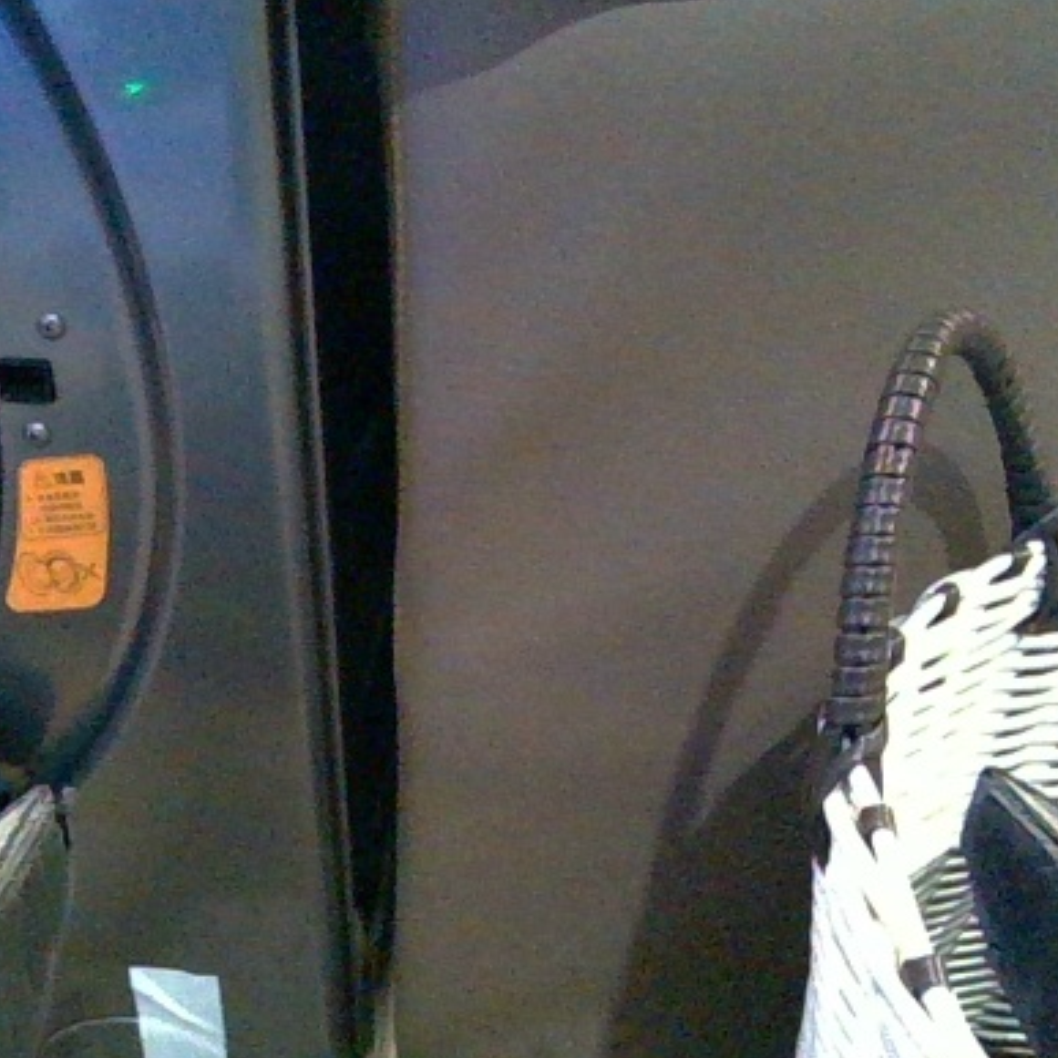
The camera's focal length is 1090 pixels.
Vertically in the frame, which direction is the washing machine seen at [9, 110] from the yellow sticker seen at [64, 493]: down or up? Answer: up
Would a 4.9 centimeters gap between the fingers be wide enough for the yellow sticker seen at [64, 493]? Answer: yes
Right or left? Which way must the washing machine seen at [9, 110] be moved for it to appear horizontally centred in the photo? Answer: right
